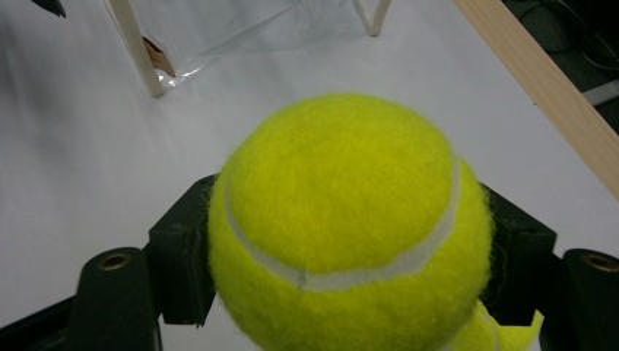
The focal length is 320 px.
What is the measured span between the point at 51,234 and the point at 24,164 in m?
0.059

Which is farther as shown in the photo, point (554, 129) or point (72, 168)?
point (554, 129)

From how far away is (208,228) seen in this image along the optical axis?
0.074 meters

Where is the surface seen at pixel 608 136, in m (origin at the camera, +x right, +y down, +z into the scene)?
(0.331, -0.042, 0.348)

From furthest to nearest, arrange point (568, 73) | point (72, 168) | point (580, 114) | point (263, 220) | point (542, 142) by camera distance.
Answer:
point (568, 73)
point (580, 114)
point (542, 142)
point (72, 168)
point (263, 220)

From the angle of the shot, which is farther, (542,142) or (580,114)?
(580,114)

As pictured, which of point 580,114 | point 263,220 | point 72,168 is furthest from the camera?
point 580,114

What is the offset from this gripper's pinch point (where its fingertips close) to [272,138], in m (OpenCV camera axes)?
(-0.017, -0.015, -0.040)

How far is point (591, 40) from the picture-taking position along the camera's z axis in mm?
1368

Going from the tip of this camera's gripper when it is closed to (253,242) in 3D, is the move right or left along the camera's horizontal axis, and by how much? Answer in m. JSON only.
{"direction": "left", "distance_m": 0.020}

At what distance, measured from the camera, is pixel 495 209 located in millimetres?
77

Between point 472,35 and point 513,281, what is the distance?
355 mm

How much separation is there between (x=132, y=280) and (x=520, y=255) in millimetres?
80

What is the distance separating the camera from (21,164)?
225 millimetres

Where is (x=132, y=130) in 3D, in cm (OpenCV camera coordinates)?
(-13.8, -3.4, 24.7)

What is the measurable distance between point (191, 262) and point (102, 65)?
0.885 feet

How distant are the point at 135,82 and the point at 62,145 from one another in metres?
0.073

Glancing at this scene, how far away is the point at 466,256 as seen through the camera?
6.3cm

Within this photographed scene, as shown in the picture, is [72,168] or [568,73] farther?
[568,73]

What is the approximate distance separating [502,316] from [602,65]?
178.2 centimetres

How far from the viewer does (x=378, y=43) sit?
321 millimetres

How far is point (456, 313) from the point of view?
0.060 metres

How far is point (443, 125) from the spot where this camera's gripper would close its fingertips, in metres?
0.222

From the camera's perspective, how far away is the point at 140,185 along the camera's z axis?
0.232 metres

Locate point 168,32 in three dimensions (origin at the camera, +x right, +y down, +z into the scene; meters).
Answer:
(-0.128, -0.129, 0.287)

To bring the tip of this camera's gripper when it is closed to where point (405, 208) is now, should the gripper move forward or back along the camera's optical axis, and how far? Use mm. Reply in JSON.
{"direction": "back", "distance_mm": 51}

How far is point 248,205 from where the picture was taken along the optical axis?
0.066m
